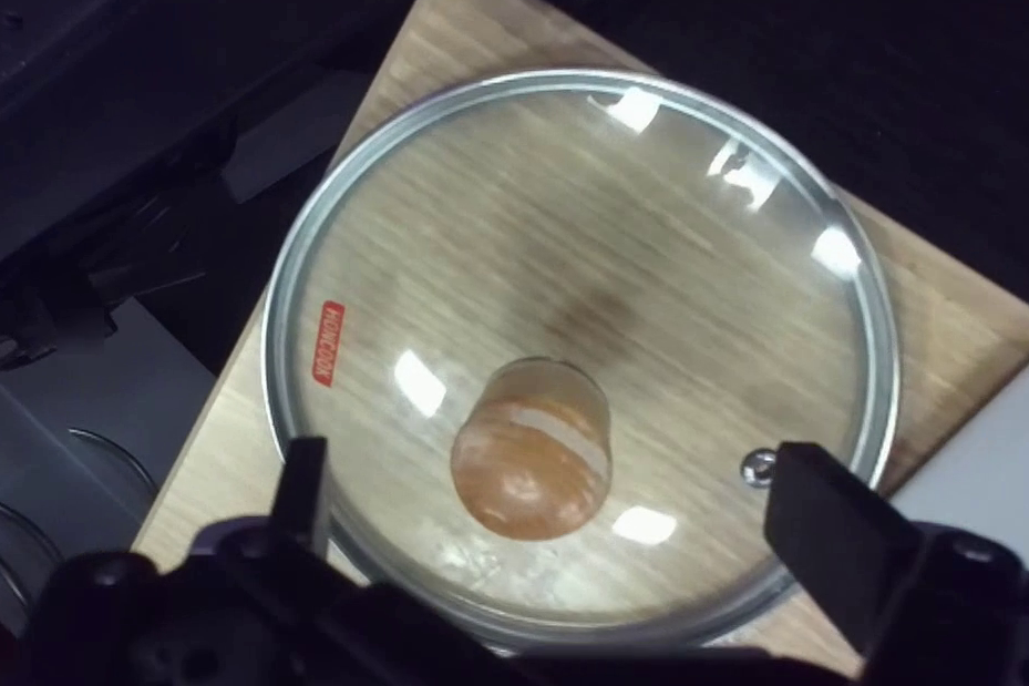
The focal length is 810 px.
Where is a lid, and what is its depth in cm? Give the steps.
Pixel: (573, 218)
Opposite edges: (264, 365), (895, 350)
Size in pixels = √((895 - 264)² + (365 - 350)²) = 631 px
Actual size ≈ 18.0 cm
Distance from the camera = focal length · actual size / size in pixels = 810 · 18.0 / 631 = 23.1 cm
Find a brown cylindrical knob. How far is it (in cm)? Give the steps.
Pixel: (533, 437)
Opposite edges: (452, 449), (609, 449)
Size in pixels = 609 - 452 = 157 px
Actual size ≈ 3.6 cm
Distance from the camera = focal length · actual size / size in pixels = 810 · 3.6 / 157 = 18.6 cm
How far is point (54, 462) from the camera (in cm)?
83.9
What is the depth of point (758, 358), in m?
0.229
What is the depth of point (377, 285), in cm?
24.9
